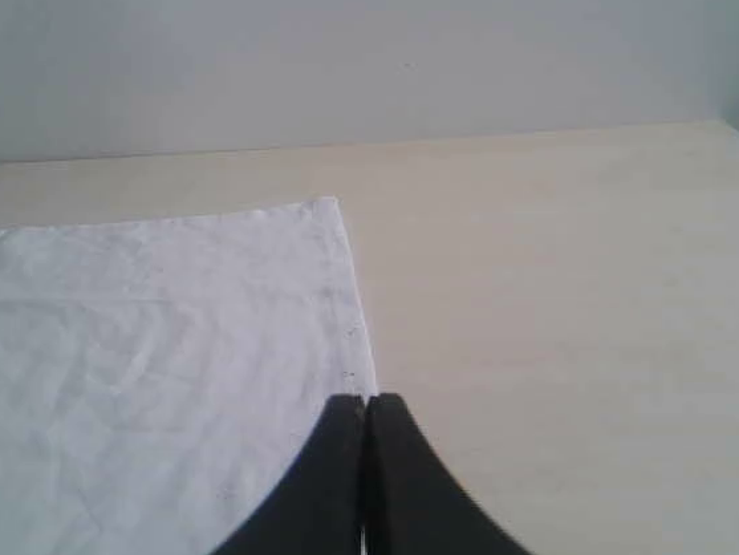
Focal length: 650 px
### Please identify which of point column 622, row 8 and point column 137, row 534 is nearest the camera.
Point column 137, row 534.

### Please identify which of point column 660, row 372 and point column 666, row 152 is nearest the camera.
Point column 660, row 372.

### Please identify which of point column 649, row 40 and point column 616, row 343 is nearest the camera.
Point column 616, row 343.

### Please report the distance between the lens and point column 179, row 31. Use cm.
59 cm.

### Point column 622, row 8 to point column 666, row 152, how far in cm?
14 cm.

